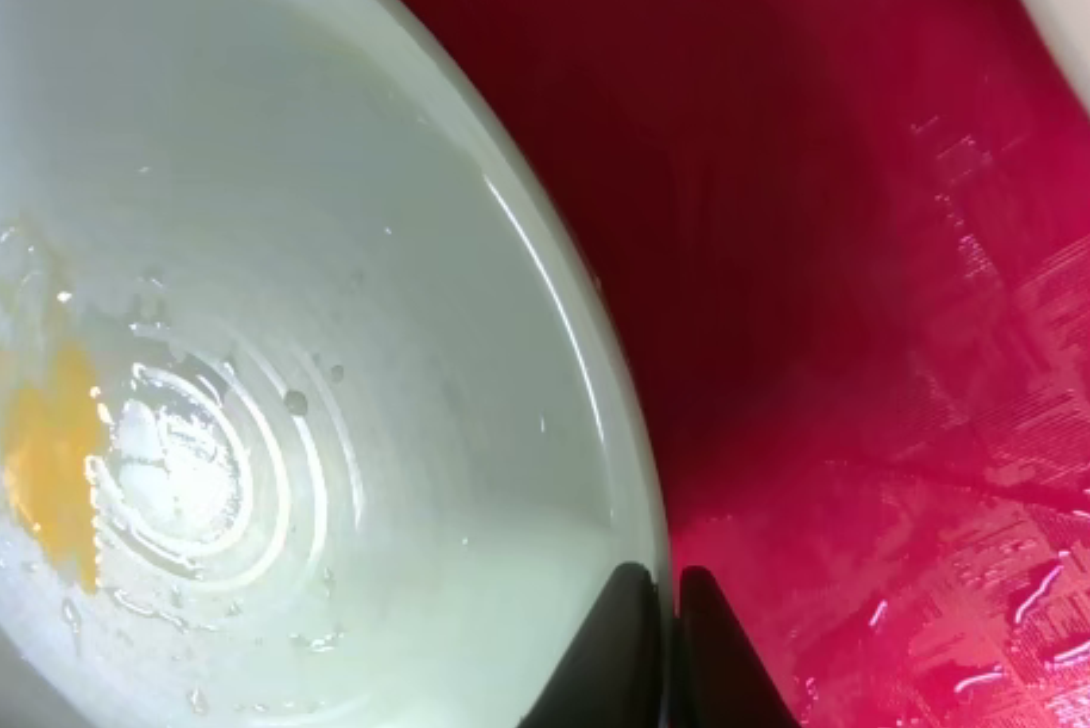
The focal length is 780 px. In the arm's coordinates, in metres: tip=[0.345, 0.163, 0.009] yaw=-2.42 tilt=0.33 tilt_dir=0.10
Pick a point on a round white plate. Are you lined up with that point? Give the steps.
Round white plate: pixel (234, 242)
Going straight down, the gripper lands at: (689, 540)
Gap right in the picture ≈ -0.073 m
Gap up in the picture ≈ 0.039 m
Picture right, in the arm's axes = (cos(yaw), sin(yaw)) = (cos(-2.42), sin(-2.42)) = (-0.751, -0.661)
Picture up, in the arm's axes = (-sin(yaw), cos(yaw)) = (0.661, -0.751)
Move = gap right * picture right + gap up * picture up = -0.073 * (-0.751, -0.661) + 0.039 * (0.661, -0.751) = (0.081, 0.019) m
New position = tip + move = (0.345, 0.163) + (0.081, 0.019) = (0.426, 0.182) m
Length of the move = sqrt(0.081^2 + 0.019^2) = 0.083 m
Lined up (within 0.02 m)? 0.083 >= 0.02, so no
